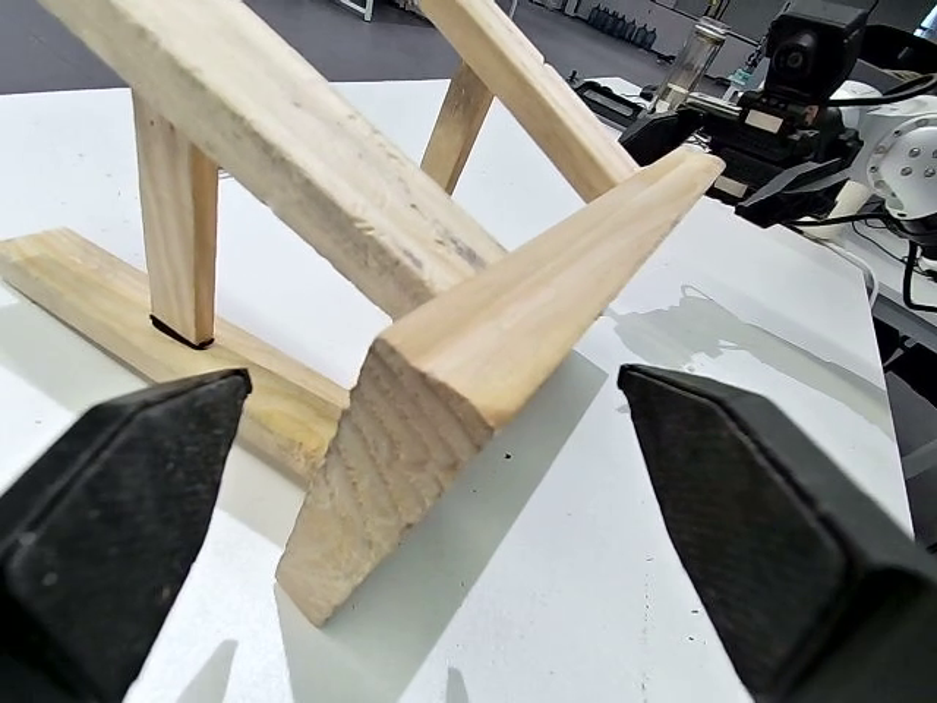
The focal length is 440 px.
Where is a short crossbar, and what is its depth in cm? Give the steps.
Pixel: (174, 221)
Edges: (143, 221), (217, 215)
Span in pixels = sqrt((217 - 143)**2 + (221 - 215)**2) = 74 px
Actual span ~ 2.7 cm
Depth = focal length * actual span / span in pixels = 440 * 2.7 / 74 = 16.1 cm
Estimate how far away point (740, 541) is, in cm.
6.5
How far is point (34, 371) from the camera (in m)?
0.187
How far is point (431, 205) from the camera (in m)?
0.121
